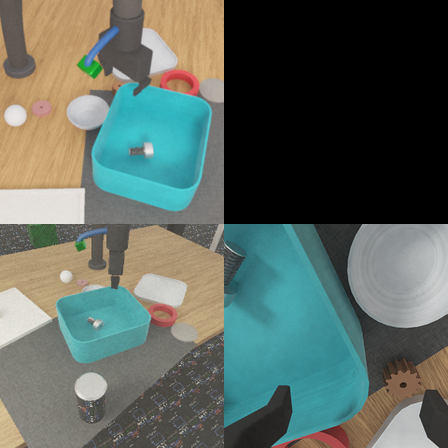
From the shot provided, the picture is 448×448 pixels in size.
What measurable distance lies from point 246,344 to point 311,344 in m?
0.074

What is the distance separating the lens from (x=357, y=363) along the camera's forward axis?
0.520 ft

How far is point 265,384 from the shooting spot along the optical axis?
0.921 feet

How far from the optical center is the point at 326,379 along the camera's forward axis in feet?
0.809

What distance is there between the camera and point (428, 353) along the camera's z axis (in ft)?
0.835

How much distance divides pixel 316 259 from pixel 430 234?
11.2 centimetres

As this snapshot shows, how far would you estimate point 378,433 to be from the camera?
0.307m

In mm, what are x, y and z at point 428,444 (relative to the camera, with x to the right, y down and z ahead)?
(130, 153, 316)

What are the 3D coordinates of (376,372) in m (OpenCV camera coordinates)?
(0.049, 0.043, 0.269)

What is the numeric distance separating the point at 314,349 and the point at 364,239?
12.7 centimetres

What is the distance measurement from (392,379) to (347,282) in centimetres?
11.4

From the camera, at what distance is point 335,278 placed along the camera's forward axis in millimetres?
200

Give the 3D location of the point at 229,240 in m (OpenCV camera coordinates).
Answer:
(-0.098, -0.088, 0.209)

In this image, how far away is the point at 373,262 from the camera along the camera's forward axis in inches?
8.26

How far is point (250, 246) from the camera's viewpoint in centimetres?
21.0

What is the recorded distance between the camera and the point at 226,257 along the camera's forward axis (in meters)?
0.190

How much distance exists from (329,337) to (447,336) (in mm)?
129
